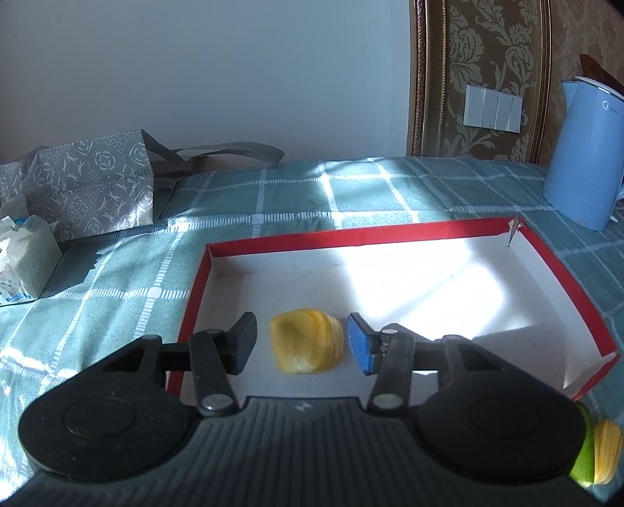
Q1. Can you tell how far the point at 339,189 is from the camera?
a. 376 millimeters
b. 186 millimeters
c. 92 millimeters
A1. a

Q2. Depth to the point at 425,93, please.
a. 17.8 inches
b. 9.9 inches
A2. a

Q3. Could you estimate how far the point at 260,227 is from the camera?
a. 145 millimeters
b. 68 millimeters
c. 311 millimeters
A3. c

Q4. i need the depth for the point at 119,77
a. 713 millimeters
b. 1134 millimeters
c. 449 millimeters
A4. c

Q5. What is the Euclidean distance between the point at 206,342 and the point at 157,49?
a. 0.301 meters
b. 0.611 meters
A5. b

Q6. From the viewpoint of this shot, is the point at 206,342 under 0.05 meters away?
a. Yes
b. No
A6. b

